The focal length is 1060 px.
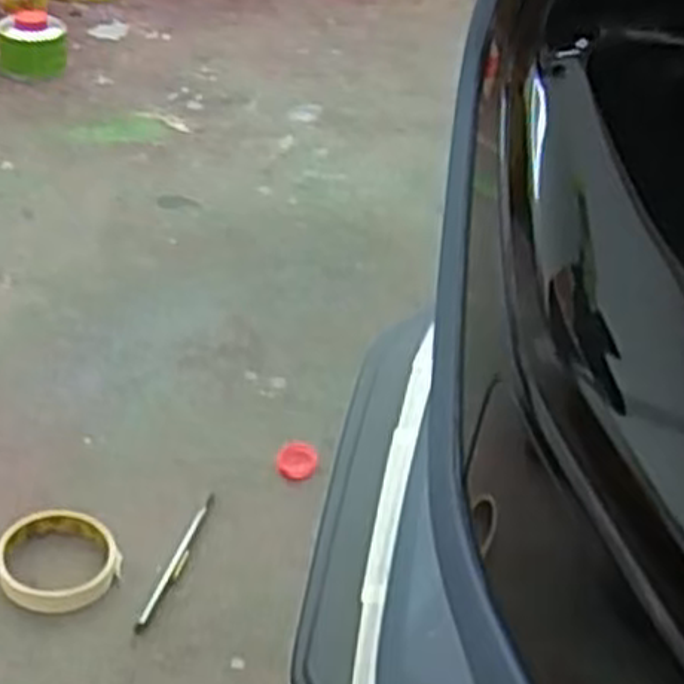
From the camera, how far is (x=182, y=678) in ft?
2.336

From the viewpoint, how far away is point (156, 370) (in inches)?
37.91

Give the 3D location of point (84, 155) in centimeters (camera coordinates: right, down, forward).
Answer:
(-31.2, -22.6, 126.6)

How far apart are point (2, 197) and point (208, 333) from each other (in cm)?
34.0

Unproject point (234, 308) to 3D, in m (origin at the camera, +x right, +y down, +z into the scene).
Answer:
(-0.108, -0.033, 1.054)

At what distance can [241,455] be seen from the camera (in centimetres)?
88.7

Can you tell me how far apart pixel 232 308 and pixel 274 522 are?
276mm

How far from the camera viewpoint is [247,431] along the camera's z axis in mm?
908

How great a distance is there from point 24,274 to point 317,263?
12.00 inches

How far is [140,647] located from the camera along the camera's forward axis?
2.381 feet

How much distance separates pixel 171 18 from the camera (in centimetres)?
166.9

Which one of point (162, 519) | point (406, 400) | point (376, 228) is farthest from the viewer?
point (376, 228)

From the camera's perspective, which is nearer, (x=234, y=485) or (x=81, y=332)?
(x=234, y=485)

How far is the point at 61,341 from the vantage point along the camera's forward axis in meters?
0.980

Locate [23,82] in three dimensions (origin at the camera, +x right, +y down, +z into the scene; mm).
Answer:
(-438, -357, 1432)

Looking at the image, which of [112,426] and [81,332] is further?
[81,332]

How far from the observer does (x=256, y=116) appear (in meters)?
1.395

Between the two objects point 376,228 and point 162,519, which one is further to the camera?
point 376,228

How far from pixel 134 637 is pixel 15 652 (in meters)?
0.081

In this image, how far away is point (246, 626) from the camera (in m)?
0.747

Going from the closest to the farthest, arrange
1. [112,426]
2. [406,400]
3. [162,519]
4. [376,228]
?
[406,400]
[162,519]
[112,426]
[376,228]

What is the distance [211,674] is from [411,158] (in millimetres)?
786

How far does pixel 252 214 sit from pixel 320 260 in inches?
4.64
